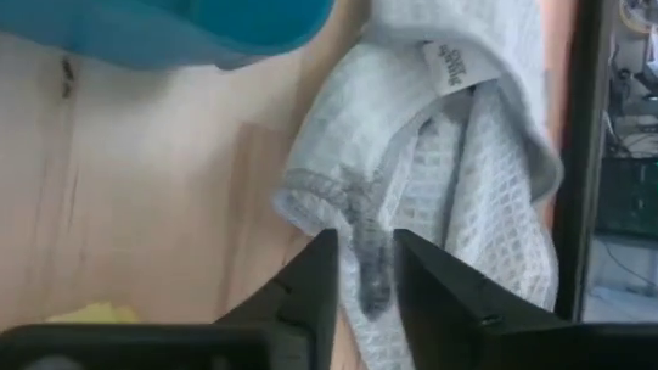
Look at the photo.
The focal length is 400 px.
Operator: Which one is closer up, the surface at (15, 94) or the surface at (161, 302)?
Robot: The surface at (15, 94).
Operator: Need to know the nearer one: the surface at (302, 307) or the surface at (303, 206).
Robot: The surface at (302, 307).
Operator: Could you check if the surface at (420, 39) is closer to the camera than 20 centimeters?
Robot: Yes.
Operator: The surface at (89, 189) — depth?
Robot: 11.5 centimeters.
Operator: I want to know how far the surface at (173, 151) is from the camera.
Robot: 12.9 centimeters.
